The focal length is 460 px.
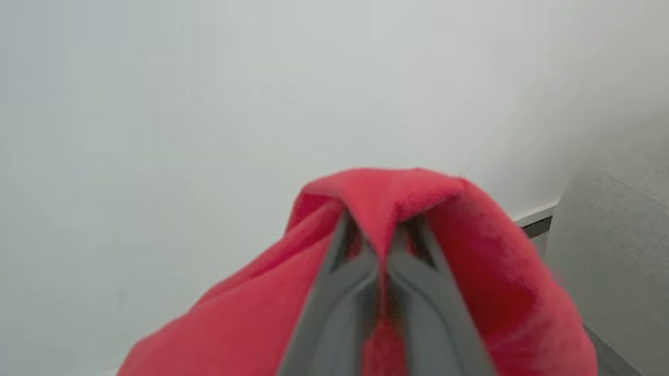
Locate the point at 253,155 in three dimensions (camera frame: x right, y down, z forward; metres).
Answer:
(-0.112, -0.047, 0.658)

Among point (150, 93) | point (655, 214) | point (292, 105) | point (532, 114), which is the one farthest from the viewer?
point (532, 114)

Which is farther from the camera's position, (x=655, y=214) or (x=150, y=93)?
(x=150, y=93)

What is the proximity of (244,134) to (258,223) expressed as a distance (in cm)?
14.6

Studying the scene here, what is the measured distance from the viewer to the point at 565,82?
0.789m

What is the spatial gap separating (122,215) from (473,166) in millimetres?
563

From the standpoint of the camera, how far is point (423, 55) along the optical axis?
26.48 inches

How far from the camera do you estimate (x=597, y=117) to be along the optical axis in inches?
33.90

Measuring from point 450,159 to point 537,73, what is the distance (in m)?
0.213

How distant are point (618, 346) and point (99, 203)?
0.700 m

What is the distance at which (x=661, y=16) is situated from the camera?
795 mm

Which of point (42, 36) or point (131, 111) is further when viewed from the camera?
point (131, 111)

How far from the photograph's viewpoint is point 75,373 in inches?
28.51

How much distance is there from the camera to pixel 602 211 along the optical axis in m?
0.558

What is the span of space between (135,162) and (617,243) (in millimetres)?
612

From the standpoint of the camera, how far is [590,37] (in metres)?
0.762

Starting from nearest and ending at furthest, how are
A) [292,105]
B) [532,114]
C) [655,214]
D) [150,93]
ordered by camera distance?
[655,214], [150,93], [292,105], [532,114]

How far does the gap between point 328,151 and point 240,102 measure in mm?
152

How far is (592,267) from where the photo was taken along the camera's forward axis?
58.7 cm

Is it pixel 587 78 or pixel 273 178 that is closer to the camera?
pixel 273 178

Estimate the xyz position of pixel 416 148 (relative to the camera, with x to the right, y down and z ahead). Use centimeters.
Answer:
(13.6, -6.6, 74.7)

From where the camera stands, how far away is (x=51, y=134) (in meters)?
0.559

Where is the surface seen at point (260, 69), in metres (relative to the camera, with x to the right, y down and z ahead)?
(-0.096, -0.156, 0.603)
